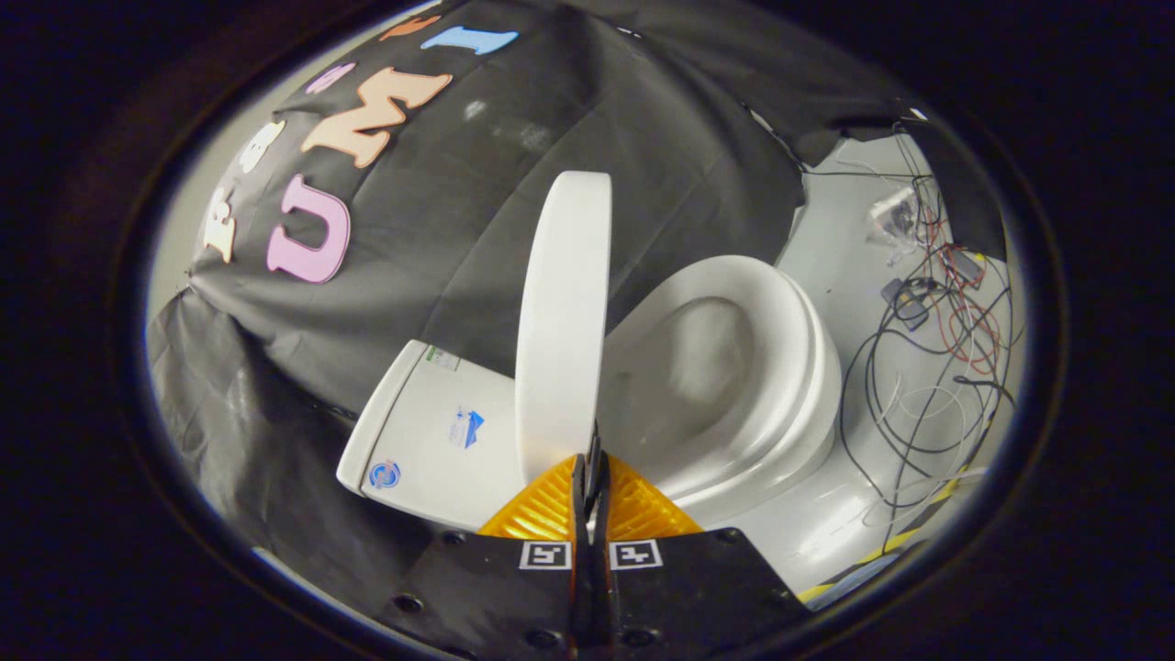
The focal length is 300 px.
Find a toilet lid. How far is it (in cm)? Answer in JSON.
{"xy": [565, 290], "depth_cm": 12.1}
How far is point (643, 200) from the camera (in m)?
0.625
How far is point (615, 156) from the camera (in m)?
0.579
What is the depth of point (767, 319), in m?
0.223
